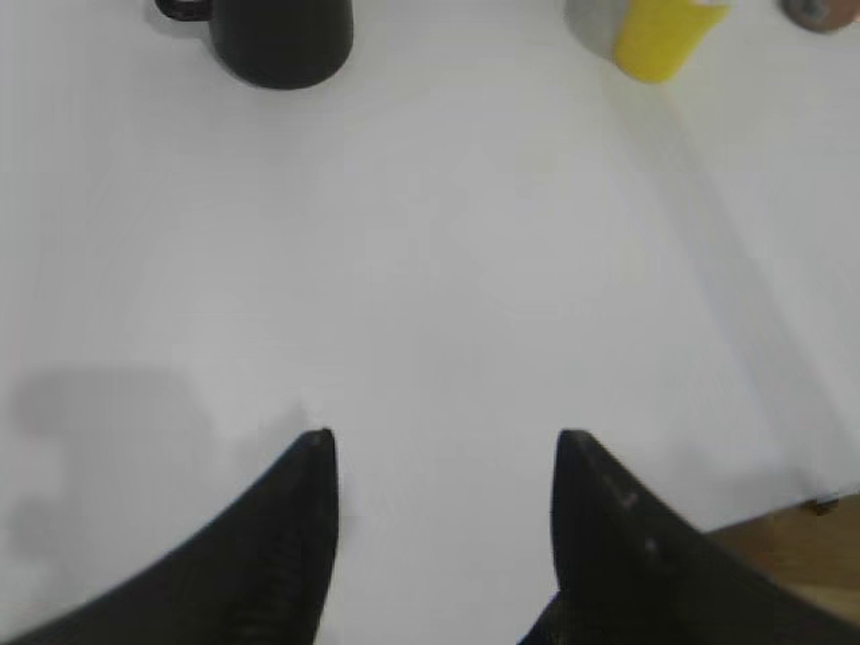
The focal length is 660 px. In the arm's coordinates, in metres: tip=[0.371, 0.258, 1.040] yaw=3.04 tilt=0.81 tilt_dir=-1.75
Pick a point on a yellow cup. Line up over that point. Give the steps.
Yellow cup: at (661, 32)
Going straight down, the gripper lands at: (398, 558)
Offset right in the image ≈ 0.151 m
Offset up in the image ≈ 0.303 m
Image right, in the arm's axes = (cos(yaw), sin(yaw)) = (cos(3.04), sin(3.04)) = (-0.995, 0.101)
Image up, in the arm's axes = (-sin(yaw), cos(yaw)) = (-0.101, -0.995)
Move = offset right × image right + offset up × image up = 0.151 × (-0.995, 0.101) + 0.303 × (-0.101, -0.995) = (-0.181, -0.286) m
Target = tip + move = (0.371, 0.258) + (-0.181, -0.286) = (0.190, -0.028) m
Length of the move = √((-0.181)² + (-0.286)²) = 0.338 m
Lined up to begin with (within 0.02 m)? 0.338 ≥ 0.02, so no
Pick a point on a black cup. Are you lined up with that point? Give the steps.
Black cup: at (278, 43)
Going straight down, the gripper lands at: (398, 558)
Offset right in the image ≈ -0.081 m
Offset up in the image ≈ 0.279 m
Image right, in the arm's axes = (cos(yaw), sin(yaw)) = (cos(3.04), sin(3.04)) = (-0.995, 0.101)
Image up, in the arm's axes = (-sin(yaw), cos(yaw)) = (-0.101, -0.995)
Move = offset right × image right + offset up × image up = -0.081 × (-0.995, 0.101) + 0.279 × (-0.101, -0.995) = (0.052, -0.286) m
Target = tip + move = (0.371, 0.258) + (0.052, -0.286) = (0.423, -0.028) m
Length of the move = √(0.052² + (-0.286)²) = 0.291 m
Lined up (within 0.02 m)? 0.291 ≥ 0.02, so no
